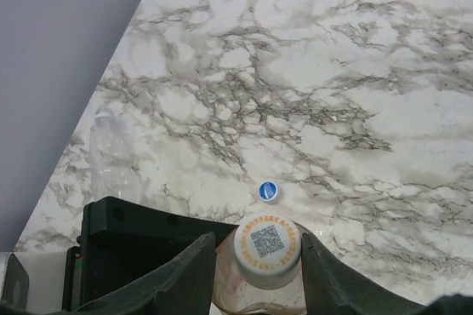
**Question:** Would you say the small blue cap at <268, 191> is farther from the viewer than the printed code at <265, 239>, or closer to the viewer?
**Answer:** farther

**Question:** Compared to the bottle at <259, 277>, which way vertically is the small blue cap at <268, 191> in the image, down or up?
**Answer:** up

**Question:** Direction in the image for moving the small blue cap at <268, 191> to the printed code at <265, 239>? Answer up or down.
**Answer:** down

